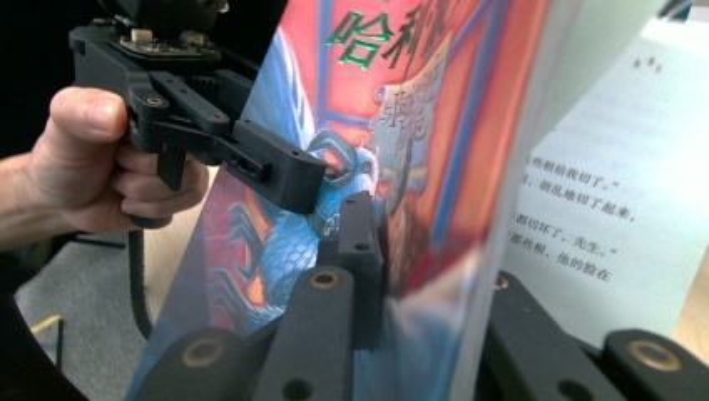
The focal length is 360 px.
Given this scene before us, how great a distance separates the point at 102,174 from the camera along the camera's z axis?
207 millimetres

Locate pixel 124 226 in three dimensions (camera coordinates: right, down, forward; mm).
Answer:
(-151, 17, 238)

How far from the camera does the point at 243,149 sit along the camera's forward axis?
5.68 inches

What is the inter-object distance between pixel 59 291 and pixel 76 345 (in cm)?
35.1

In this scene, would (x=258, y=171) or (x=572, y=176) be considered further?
(x=572, y=176)

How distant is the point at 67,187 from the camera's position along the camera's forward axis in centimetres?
20.3

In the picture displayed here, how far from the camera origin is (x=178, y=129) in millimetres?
153

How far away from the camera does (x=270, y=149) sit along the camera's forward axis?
0.13 m

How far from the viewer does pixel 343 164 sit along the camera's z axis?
15.4cm

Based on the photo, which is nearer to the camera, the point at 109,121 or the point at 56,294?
the point at 109,121

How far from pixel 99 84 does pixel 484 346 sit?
0.671 feet

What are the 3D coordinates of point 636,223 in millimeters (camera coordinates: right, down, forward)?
(185, 15, 237)

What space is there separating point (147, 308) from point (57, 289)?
155.6 cm

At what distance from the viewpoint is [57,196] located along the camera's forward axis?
0.679 ft

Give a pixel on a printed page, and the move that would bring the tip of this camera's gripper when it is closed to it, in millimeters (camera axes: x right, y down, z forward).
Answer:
(586, 201), offset (158, -6, 147)

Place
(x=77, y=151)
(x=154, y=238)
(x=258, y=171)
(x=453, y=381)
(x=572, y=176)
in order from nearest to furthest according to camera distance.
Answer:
(x=453, y=381)
(x=258, y=171)
(x=77, y=151)
(x=572, y=176)
(x=154, y=238)

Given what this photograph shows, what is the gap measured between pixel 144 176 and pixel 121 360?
121.2cm

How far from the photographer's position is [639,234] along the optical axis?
23.1cm
